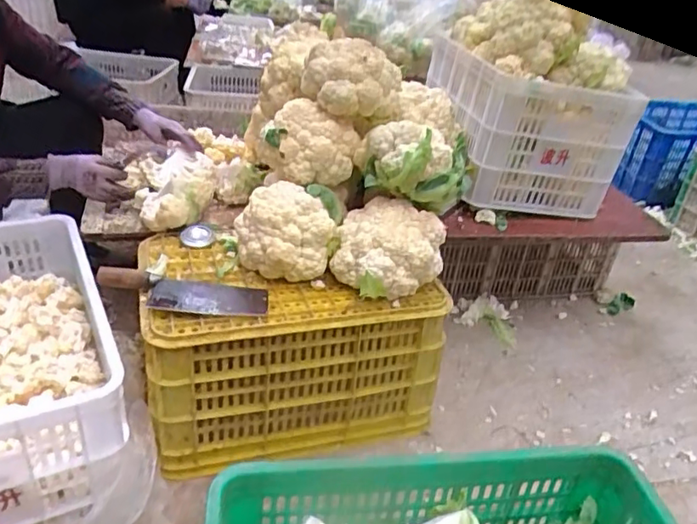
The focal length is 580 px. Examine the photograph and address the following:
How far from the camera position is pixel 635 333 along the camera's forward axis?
1.558 m

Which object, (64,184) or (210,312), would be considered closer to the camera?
(210,312)

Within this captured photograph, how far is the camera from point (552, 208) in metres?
1.414

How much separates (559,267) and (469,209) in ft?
1.325

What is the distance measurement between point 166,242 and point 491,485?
696 mm

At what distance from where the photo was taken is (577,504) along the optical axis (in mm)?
787

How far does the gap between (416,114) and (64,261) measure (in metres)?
0.748

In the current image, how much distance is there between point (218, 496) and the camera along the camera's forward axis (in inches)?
24.97

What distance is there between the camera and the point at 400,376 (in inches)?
41.42

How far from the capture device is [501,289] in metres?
1.616

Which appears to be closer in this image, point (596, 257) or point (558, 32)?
point (558, 32)

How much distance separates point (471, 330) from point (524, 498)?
27.36 inches

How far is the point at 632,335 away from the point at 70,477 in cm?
136.4

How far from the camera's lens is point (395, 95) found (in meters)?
1.122

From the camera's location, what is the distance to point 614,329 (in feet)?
5.108

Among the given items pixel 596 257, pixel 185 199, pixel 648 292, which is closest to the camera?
pixel 185 199

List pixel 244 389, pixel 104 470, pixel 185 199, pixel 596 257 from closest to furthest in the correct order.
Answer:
pixel 104 470 → pixel 244 389 → pixel 185 199 → pixel 596 257

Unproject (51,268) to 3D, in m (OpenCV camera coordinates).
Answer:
(-0.577, 0.012, 1.124)

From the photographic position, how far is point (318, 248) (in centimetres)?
99.5

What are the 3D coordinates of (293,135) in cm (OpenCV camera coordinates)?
(-9.8, -22.6, 103.8)

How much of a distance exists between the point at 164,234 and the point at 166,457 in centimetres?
40.8

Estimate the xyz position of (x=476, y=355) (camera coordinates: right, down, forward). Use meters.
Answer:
(0.305, 0.222, 1.381)

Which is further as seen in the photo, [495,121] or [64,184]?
[495,121]
